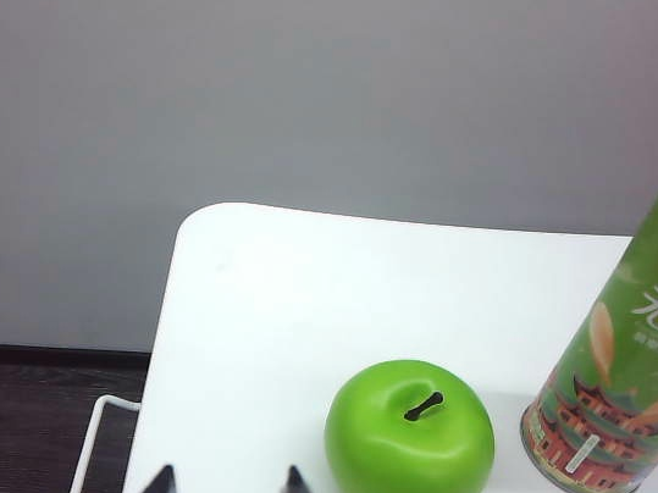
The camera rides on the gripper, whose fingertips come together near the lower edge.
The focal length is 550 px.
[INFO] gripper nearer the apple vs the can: The apple.
